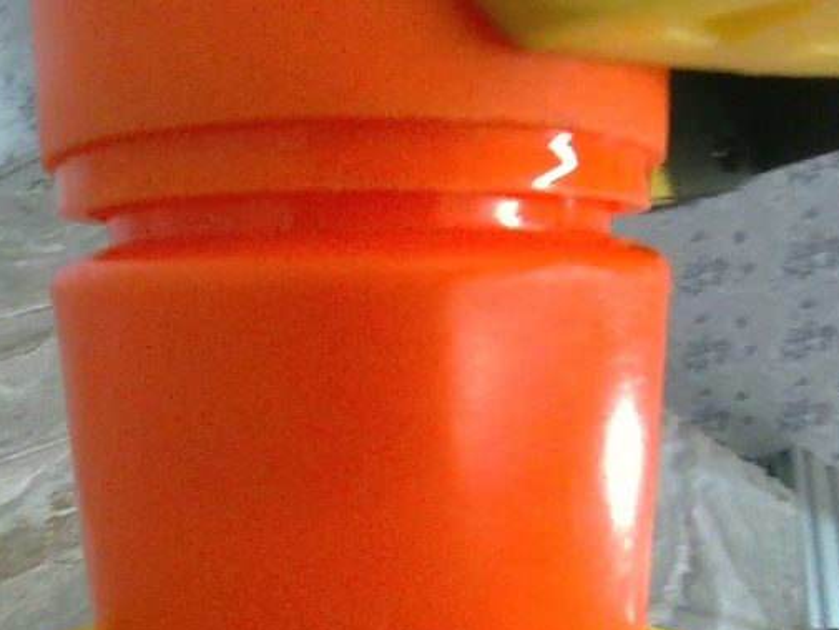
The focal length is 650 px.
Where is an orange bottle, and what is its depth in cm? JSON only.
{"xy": [364, 333], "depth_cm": 4.4}
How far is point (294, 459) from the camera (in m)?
0.046
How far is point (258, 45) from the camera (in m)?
0.042
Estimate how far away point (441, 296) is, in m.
0.044
